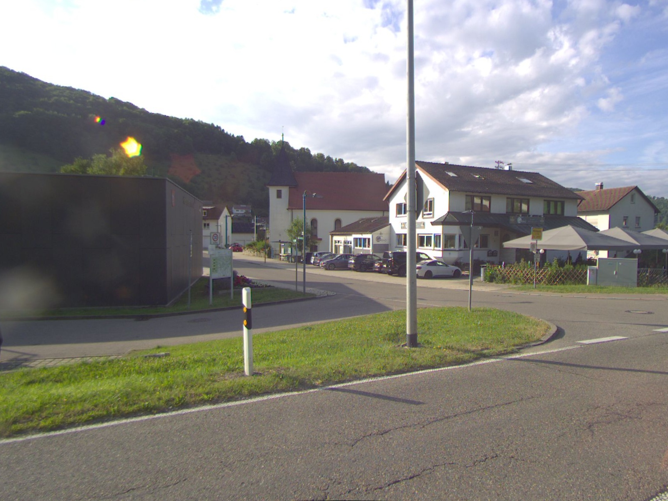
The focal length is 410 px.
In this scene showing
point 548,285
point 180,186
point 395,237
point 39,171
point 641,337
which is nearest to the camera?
point 641,337

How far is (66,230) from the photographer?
1834 centimetres

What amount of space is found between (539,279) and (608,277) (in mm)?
3620

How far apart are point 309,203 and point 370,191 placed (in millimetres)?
10558

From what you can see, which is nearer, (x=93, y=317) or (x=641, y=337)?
(x=641, y=337)

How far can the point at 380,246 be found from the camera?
144ft

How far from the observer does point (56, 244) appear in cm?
1823

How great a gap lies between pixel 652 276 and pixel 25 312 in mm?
29871

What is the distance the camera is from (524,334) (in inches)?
308

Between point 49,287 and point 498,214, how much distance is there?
32949mm

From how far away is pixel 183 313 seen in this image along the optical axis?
16.0 meters

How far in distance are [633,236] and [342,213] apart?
44.4m

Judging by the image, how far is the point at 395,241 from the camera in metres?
43.3

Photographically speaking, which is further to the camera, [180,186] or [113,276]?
[180,186]

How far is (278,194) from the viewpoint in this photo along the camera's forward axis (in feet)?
230

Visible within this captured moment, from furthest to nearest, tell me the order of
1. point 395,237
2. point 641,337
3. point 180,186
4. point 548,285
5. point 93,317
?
point 395,237 > point 180,186 > point 548,285 > point 93,317 > point 641,337

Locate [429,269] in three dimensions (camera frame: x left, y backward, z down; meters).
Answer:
(-7.37, -31.52, 1.40)

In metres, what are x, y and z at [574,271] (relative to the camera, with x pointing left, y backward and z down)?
(-14.20, -23.83, 1.16)

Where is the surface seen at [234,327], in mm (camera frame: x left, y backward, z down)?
(3106, -12907, 2292)

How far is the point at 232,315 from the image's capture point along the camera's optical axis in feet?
50.4

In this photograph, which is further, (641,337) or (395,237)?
(395,237)

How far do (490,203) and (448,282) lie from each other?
572 inches

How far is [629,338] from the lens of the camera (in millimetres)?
7621
